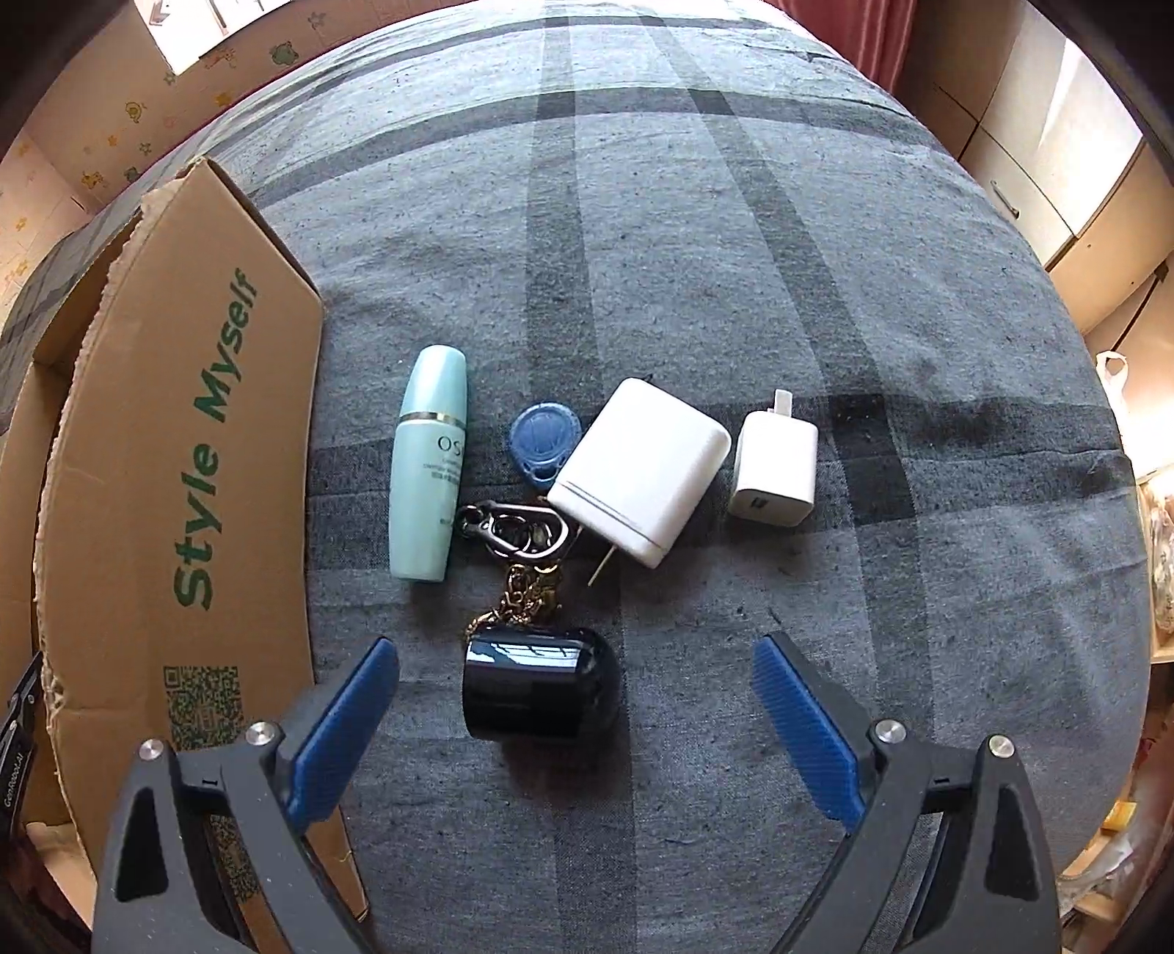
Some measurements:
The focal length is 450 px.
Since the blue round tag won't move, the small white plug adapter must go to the left in the image to meet it.
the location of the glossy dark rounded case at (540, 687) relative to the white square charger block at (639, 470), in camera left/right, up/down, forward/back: 0.028 metres to the left, 0.058 metres down and 0.023 metres back
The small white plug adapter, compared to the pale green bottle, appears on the right side in the image.
